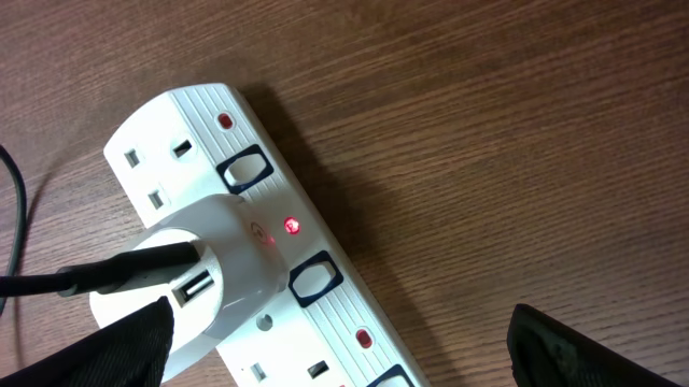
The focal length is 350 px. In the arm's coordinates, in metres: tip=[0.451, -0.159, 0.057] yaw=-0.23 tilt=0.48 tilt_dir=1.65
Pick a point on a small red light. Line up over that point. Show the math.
Small red light: pixel (293, 227)
Spot straight below the gripper: (361, 277)
Error right in the image ≈ -0.028 m
Error up in the image ≈ 0.022 m
Image right, in the arm's axes = (cos(yaw), sin(yaw)) = (cos(-0.23), sin(-0.23)) = (0.974, -0.228)
Image up, in the arm's axes = (-sin(yaw), cos(yaw)) = (0.228, 0.974)
Move = error right × image right + error up × image up = -0.028 × (0.974, -0.228) + 0.022 × (0.228, 0.974) = (-0.022, 0.028) m
Goal = tip + move = (0.451, -0.159) + (-0.022, 0.028) = (0.429, -0.131) m
Distance to move = √((-0.022)² + 0.028²) = 0.036 m
Lined up before moving (within 0.02 m)? 0.036 ≥ 0.02, so no
